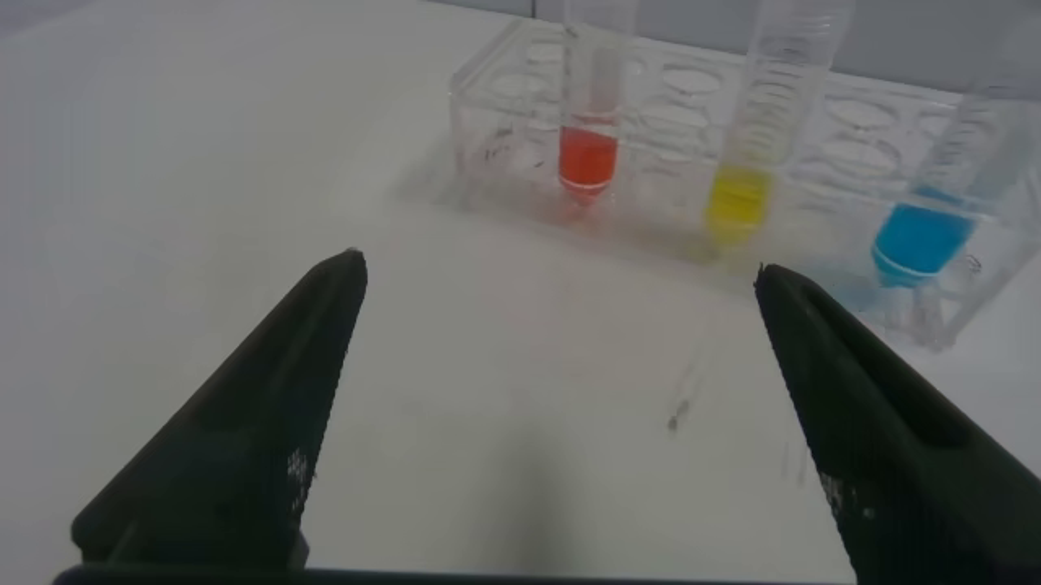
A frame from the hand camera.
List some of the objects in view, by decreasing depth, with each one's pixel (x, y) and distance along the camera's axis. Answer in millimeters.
- tube with red liquid: [597, 33], 219 mm
- tube with yellow liquid: [794, 46], 191 mm
- tube with blue liquid: [991, 140], 188 mm

